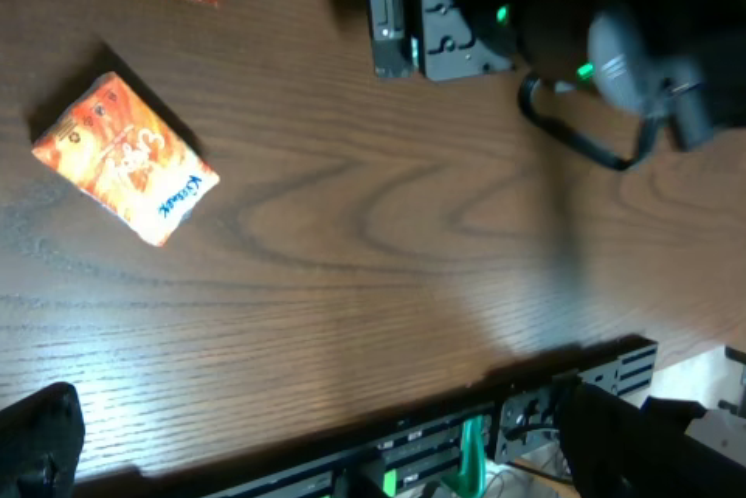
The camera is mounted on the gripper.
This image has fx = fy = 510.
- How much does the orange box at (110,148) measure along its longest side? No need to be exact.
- 0.07 m
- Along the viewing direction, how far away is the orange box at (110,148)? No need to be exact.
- 0.23 m
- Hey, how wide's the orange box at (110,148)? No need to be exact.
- 0.05 m
